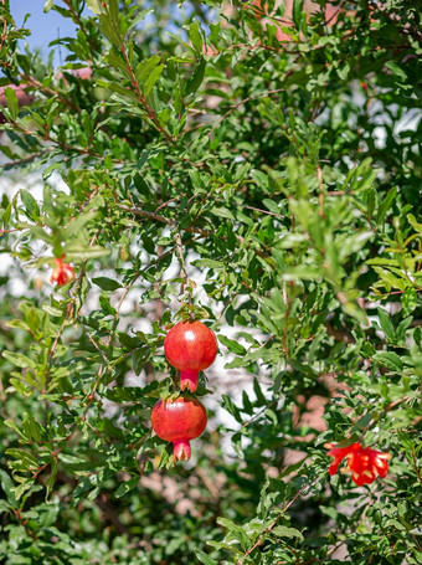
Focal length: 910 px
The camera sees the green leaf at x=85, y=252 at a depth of 91.8cm.
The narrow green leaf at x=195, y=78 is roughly 1.6cm across.
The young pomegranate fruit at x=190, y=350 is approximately 6.2cm in width.
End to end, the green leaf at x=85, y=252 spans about 4.5cm.
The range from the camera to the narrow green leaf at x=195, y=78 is 122.7cm.
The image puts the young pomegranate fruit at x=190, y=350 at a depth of 107.4cm.
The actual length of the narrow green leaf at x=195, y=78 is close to 5.1cm.
